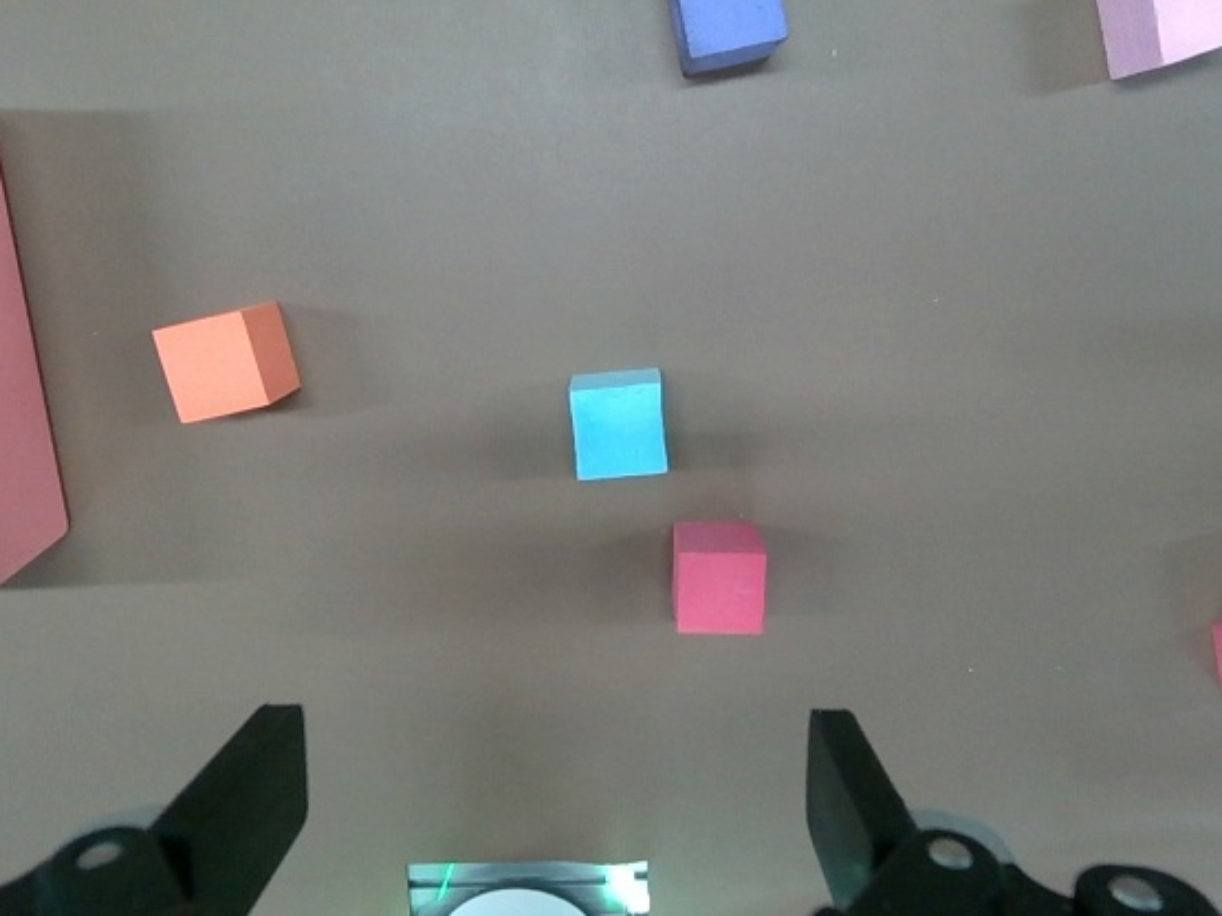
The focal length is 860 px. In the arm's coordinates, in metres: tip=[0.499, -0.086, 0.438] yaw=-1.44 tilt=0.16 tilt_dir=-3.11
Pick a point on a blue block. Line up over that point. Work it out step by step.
Blue block: at (615, 408)
Where the gripper would land: (608, 340)
Gap right in the picture ≈ 0.005 m
Gap up in the picture ≈ -0.033 m
Picture right, in the arm's axes = (cos(yaw), sin(yaw)) = (cos(-1.44), sin(-1.44)) = (0.130, -0.991)
Picture up, in the arm's axes = (-sin(yaw), cos(yaw)) = (0.991, 0.130)
Move = gap right × picture right + gap up × picture up = 0.005 × (0.130, -0.991) + (-0.033) × (0.991, 0.130) = (-0.032, -0.009) m
Goal = tip + move = (0.499, -0.086) + (-0.032, -0.009) = (0.467, -0.095) m
Distance to move = √((-0.032)² + (-0.009)²) = 0.033 m
Lined up before the move (within 0.02 m)? 0.033 ≥ 0.02, so no
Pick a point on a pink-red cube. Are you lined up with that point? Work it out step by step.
Pink-red cube: at (718, 555)
Where the gripper would land: (608, 340)
Gap right in the picture ≈ 0.071 m
Gap up in the picture ≈ -0.133 m
Picture right, in the arm's axes = (cos(yaw), sin(yaw)) = (cos(-1.44), sin(-1.44)) = (0.130, -0.991)
Picture up, in the arm's axes = (-sin(yaw), cos(yaw)) = (0.991, 0.130)
Move = gap right × picture right + gap up × picture up = 0.071 × (0.130, -0.991) + (-0.133) × (0.991, 0.130) = (-0.123, -0.088) m
Goal = tip + move = (0.499, -0.086) + (-0.123, -0.088) = (0.376, -0.174) m
Distance to move = √((-0.123)² + (-0.088)²) = 0.151 m
Lined up (within 0.02 m)? 0.151 ≥ 0.02, so no
